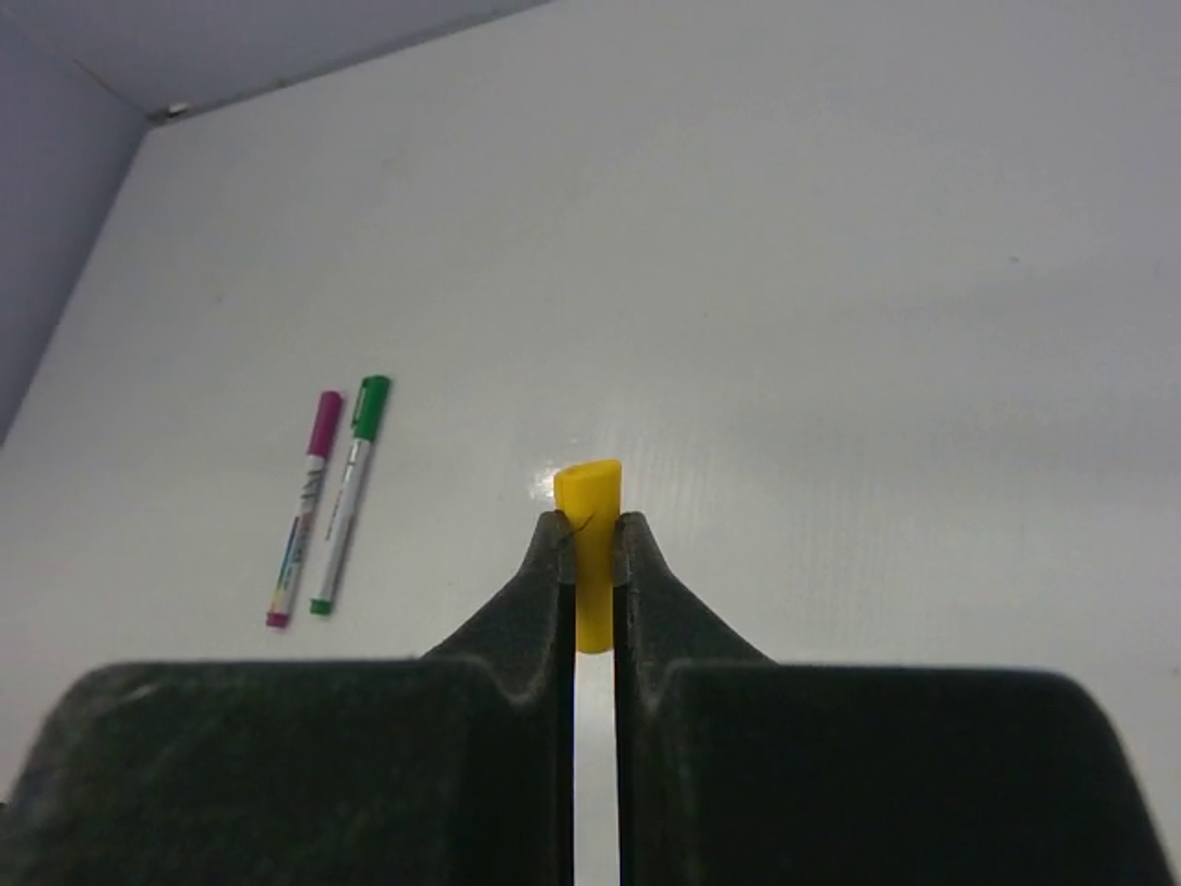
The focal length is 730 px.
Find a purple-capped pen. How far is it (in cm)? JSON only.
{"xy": [325, 423], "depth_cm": 43.5}
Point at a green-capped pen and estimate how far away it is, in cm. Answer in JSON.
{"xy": [375, 388], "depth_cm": 42.5}
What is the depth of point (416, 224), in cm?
47.7
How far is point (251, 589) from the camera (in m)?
0.42
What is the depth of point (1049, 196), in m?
0.30
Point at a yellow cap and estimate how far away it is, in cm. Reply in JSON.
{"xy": [584, 488], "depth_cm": 14.1}
